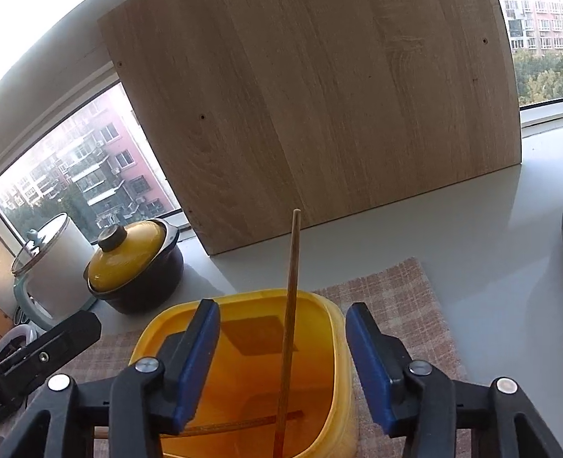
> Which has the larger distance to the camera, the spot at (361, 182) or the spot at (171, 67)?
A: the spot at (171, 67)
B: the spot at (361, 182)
B
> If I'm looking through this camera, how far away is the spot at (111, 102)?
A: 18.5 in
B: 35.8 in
A
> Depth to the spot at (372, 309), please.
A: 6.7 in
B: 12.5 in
B
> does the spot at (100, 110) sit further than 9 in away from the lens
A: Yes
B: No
A
